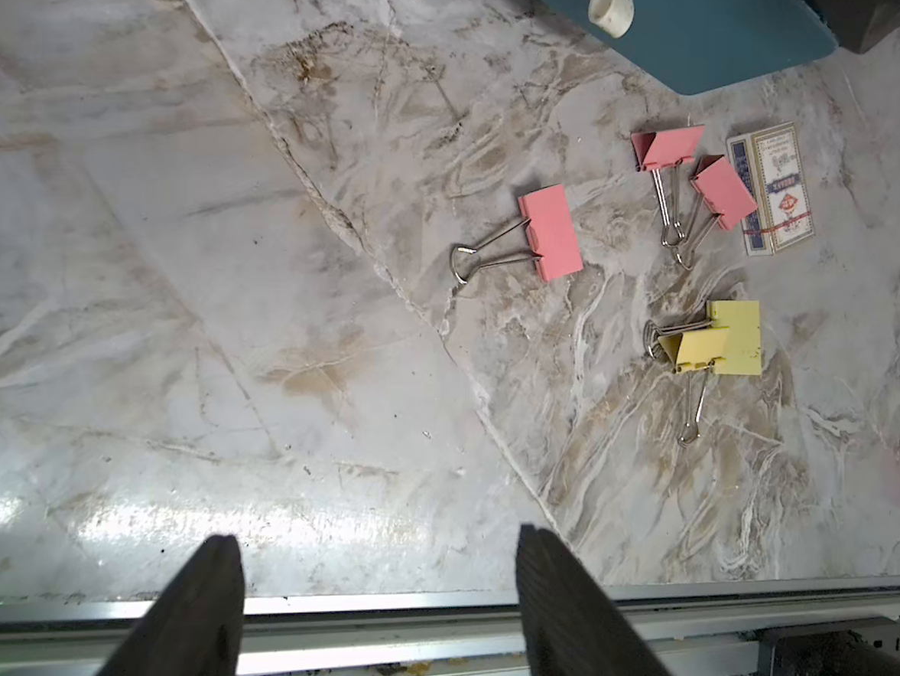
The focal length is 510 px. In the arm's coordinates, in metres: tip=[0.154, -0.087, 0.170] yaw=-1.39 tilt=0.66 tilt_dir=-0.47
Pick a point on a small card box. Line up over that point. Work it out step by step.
Small card box: pixel (768, 187)
Where the gripper would land: (234, 396)
Error right in the image ~ 0.386 m
Error up in the image ~ 0.119 m
Image right, in the arm's axes = (cos(yaw), sin(yaw)) = (cos(-1.39), sin(-1.39)) = (0.180, -0.984)
Image up, in the arm's axes = (-sin(yaw), cos(yaw)) = (0.984, 0.180)
Move = error right * image right + error up * image up = 0.386 * (0.180, -0.984) + 0.119 * (0.984, 0.180) = (0.187, -0.358) m
Target = tip + move = (0.154, -0.087) + (0.187, -0.358) = (0.341, -0.445) m
Length of the move = sqrt(0.187**2 + (-0.358)**2) = 0.404 m
Lined up before the move (within 0.02 m)? 0.404 >= 0.02, so no
